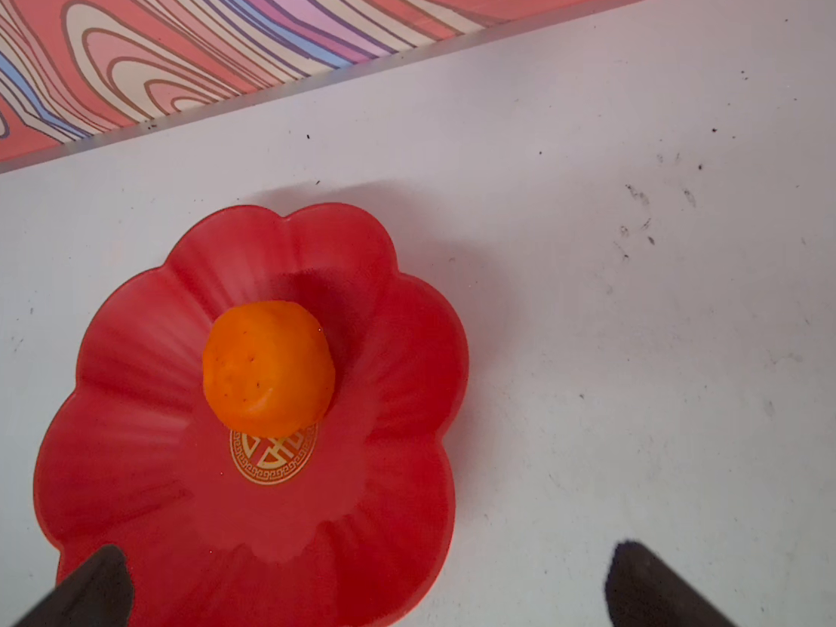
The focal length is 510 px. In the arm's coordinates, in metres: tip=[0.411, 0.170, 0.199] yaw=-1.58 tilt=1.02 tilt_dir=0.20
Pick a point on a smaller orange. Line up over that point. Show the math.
Smaller orange: at (266, 351)
Going straight down, the gripper lands at: (482, 583)
Gap right in the image ≈ -0.092 m
Gap up in the image ≈ 0.100 m
Image right, in the arm's axes = (cos(yaw), sin(yaw)) = (cos(-1.58), sin(-1.58)) = (-0.009, -1.000)
Image up, in the arm's axes = (-sin(yaw), cos(yaw)) = (1.000, -0.009)
Move = gap right × image right + gap up × image up = -0.092 × (-0.009, -1.000) + 0.100 × (1.000, -0.009) = (0.101, 0.091) m
New position = tip + move = (0.411, 0.170) + (0.101, 0.091) = (0.512, 0.261) m
Distance to move = √(0.101² + 0.091²) = 0.136 m
Lined up before moving (within 0.02 m)? 0.136 ≥ 0.02, so no
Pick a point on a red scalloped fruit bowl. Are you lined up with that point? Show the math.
Red scalloped fruit bowl: at (287, 543)
Going straight down, the gripper lands at: (482, 583)
Gap right in the image ≈ -0.106 m
Gap up in the image ≈ 0.020 m
Image right, in the arm's axes = (cos(yaw), sin(yaw)) = (cos(-1.58), sin(-1.58)) = (-0.009, -1.000)
Image up, in the arm's axes = (-sin(yaw), cos(yaw)) = (1.000, -0.009)
Move = gap right × image right + gap up × image up = -0.106 × (-0.009, -1.000) + 0.020 × (1.000, -0.009) = (0.021, 0.106) m
New position = tip + move = (0.411, 0.170) + (0.021, 0.106) = (0.432, 0.276) m
Distance to move = √(0.021² + 0.106²) = 0.108 m
Lined up (within 0.02 m)? 0.108 ≥ 0.02, so no
